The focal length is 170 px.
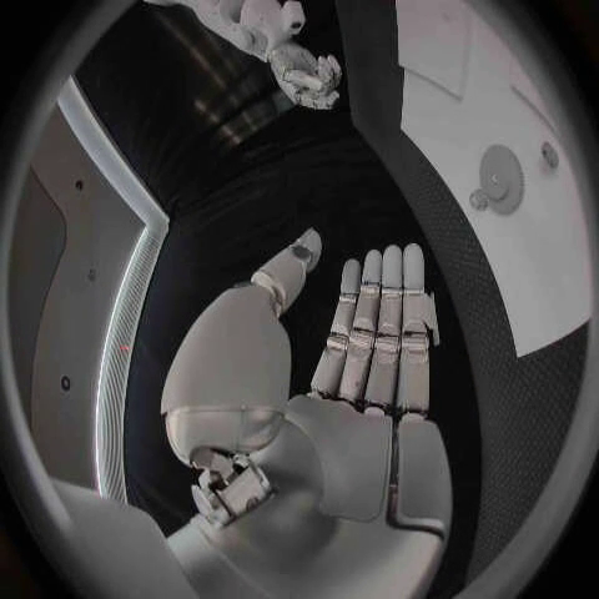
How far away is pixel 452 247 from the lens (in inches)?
6.95

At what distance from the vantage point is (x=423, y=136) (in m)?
0.161

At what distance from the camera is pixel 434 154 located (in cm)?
15.4

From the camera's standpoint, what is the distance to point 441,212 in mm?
183

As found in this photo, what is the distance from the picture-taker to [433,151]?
0.505ft

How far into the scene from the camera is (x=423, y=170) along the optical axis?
0.629 ft

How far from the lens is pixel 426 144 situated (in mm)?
162

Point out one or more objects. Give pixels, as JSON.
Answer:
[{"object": "board", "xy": [550, 275]}]
